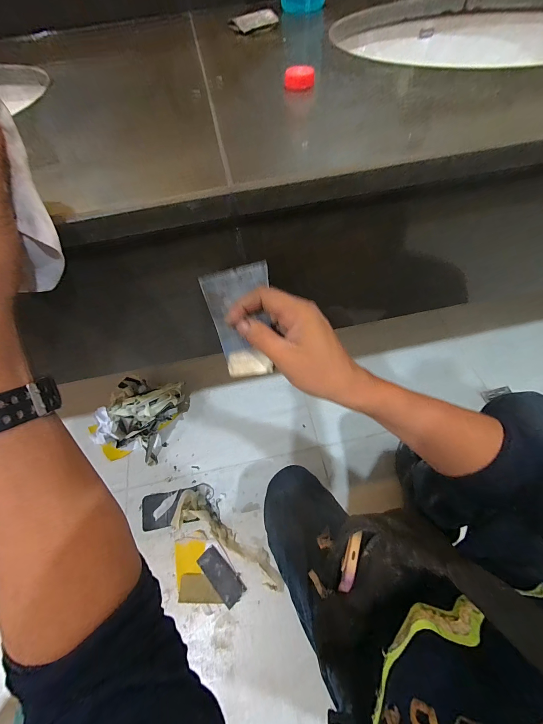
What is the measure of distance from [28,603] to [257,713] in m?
0.740

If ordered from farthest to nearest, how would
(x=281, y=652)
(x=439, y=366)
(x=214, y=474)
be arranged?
(x=439, y=366) → (x=214, y=474) → (x=281, y=652)

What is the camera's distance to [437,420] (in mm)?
285

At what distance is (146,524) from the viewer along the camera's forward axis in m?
0.814

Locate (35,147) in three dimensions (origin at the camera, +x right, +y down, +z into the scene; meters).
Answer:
(-0.204, -0.185, 0.245)

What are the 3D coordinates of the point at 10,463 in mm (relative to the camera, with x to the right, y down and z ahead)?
(-157, 61, 170)

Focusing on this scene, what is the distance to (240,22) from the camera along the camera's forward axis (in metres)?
0.393

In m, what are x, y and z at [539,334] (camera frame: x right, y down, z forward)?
(1.031, -0.107, 1.091)

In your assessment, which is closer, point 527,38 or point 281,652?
point 527,38

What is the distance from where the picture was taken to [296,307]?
248mm

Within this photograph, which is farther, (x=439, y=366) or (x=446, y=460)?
(x=439, y=366)

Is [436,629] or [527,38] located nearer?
[436,629]

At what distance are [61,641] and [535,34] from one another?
94.5 centimetres

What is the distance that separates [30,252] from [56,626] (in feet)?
0.804

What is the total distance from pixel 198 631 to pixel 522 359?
136.4 cm

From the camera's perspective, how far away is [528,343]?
1.081 m

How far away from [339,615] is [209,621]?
1.796 feet

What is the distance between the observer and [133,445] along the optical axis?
36.78 inches

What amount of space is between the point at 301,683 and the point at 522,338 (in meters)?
1.277

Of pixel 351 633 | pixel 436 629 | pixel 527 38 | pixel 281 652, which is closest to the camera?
pixel 436 629

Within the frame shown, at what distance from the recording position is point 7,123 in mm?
179

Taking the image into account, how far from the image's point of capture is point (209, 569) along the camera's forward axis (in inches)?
29.38

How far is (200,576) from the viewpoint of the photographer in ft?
2.441
